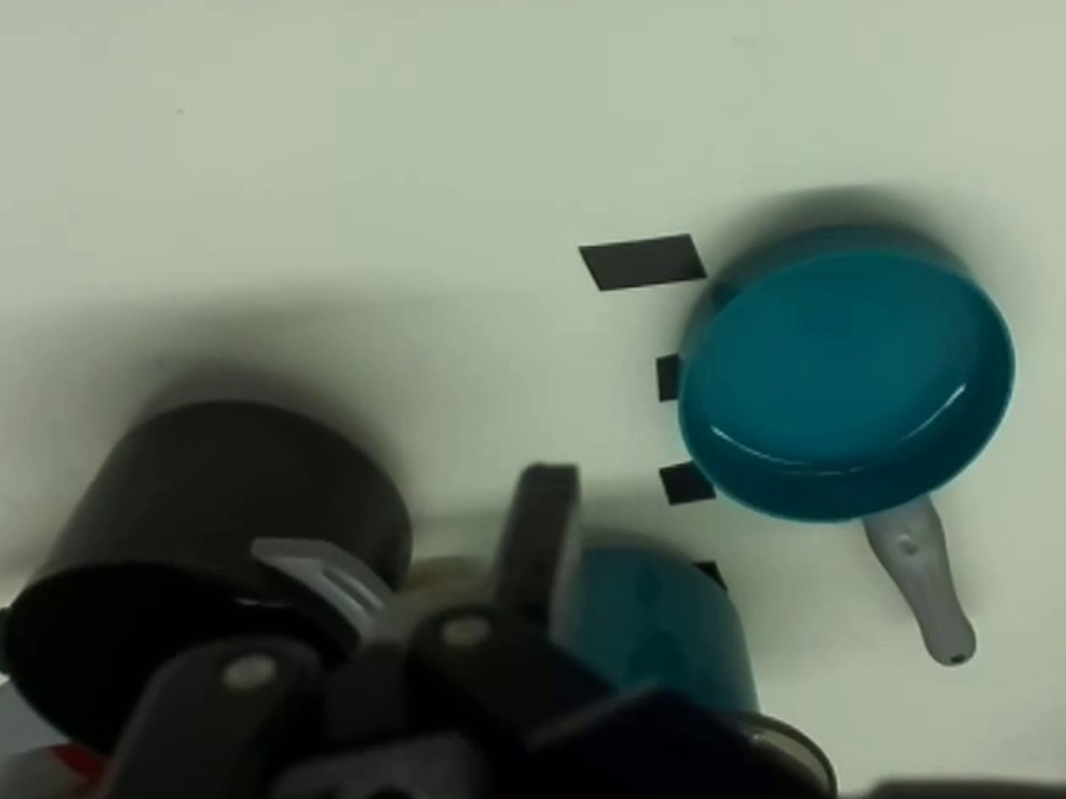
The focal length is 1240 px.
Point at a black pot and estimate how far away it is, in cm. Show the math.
Position in the image: (230, 475)
Endpoints: (97, 748), (318, 425)
Size in pixels = √((318 − 97)² + (748 − 425)²) = 391 px
Real size ≈ 13.0 cm
Distance from the camera = focal length × real size ÷ size in pixels = 1240 × 13.0 ÷ 391 = 41.2 cm
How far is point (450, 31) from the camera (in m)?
0.361
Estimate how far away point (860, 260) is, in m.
0.414
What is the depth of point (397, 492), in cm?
45.7
